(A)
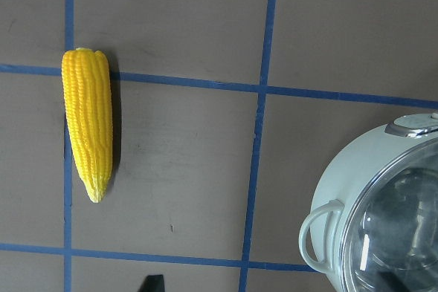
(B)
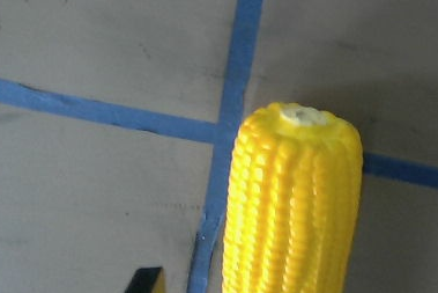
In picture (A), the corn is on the left.
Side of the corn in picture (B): right.
